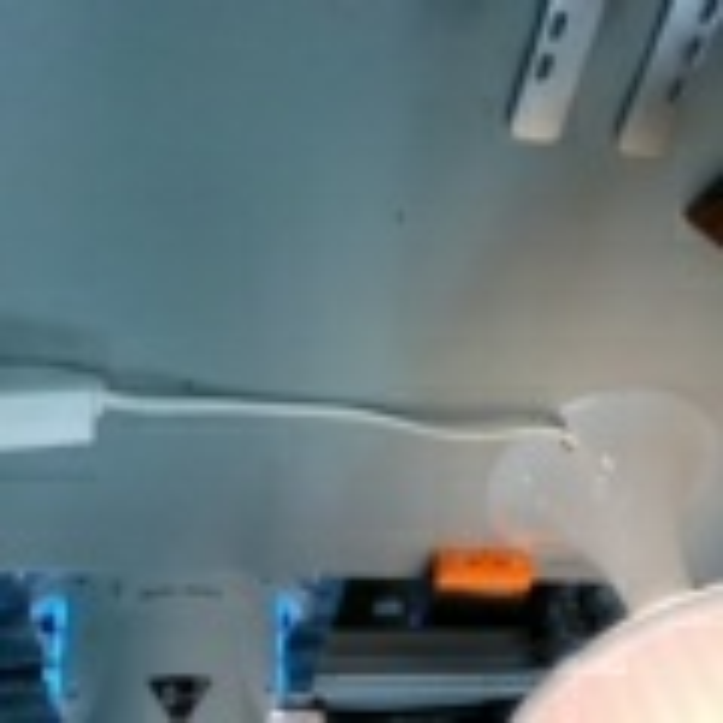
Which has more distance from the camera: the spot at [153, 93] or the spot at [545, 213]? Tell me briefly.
Farther: the spot at [545, 213]
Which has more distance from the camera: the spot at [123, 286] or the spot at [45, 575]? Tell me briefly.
Farther: the spot at [45, 575]
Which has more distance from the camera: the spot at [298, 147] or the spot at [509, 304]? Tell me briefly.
Farther: the spot at [509, 304]
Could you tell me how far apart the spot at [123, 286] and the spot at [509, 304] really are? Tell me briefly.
approx 0.169 m
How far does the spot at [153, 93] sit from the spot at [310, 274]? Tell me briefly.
About 0.096 m, straight-line.
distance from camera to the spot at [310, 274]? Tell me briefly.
0.387 m from the camera.
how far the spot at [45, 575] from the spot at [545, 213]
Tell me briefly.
It's about 0.308 m.
